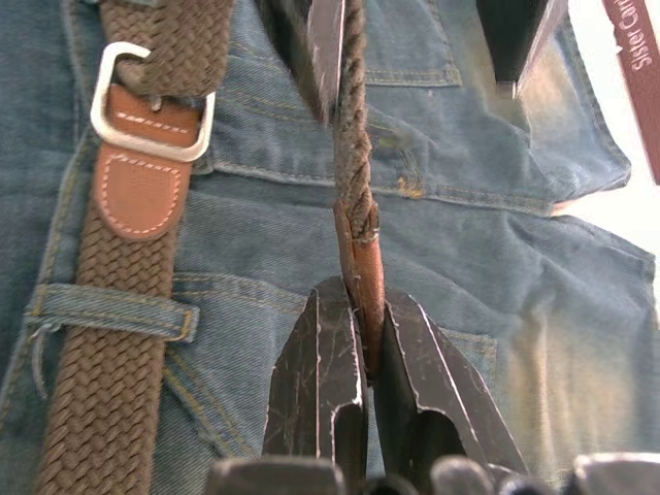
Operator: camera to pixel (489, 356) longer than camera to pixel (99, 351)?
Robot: Yes.
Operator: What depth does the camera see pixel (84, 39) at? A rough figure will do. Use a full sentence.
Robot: Seen from the camera, pixel (84, 39) lies at a depth of 15 centimetres.
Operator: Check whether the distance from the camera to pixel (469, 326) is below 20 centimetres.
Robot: No.
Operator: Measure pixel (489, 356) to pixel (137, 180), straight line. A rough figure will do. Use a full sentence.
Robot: Between pixel (489, 356) and pixel (137, 180), the distance is 21 centimetres.
